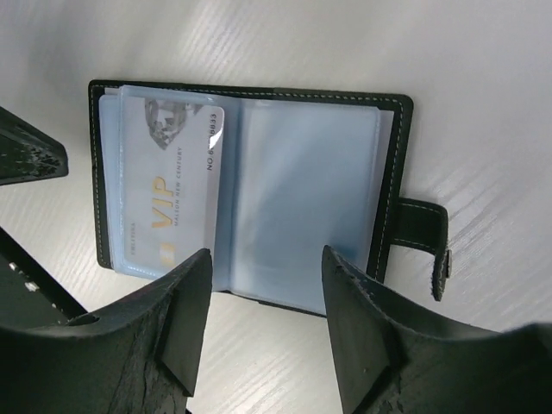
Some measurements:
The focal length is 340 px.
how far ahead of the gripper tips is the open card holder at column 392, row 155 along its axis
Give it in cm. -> 2.5
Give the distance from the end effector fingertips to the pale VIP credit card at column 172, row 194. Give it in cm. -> 5.7
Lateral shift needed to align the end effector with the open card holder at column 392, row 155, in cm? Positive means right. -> 5.2
